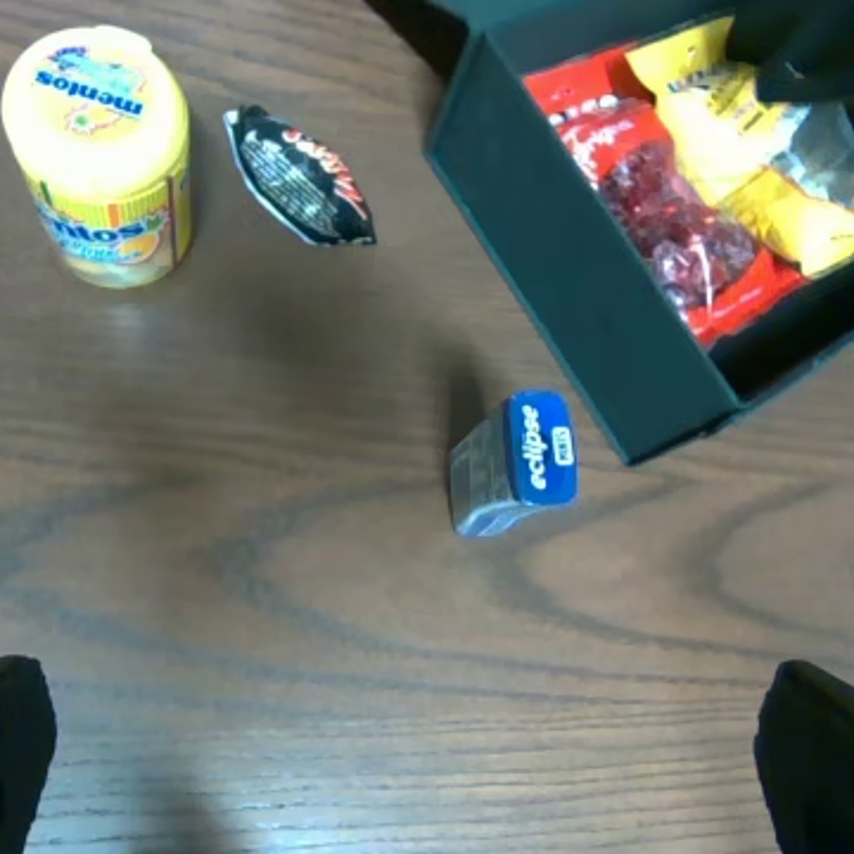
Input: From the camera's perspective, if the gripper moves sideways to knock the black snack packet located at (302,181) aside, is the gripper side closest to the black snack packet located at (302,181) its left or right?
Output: left
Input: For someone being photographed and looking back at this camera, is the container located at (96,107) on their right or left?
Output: right
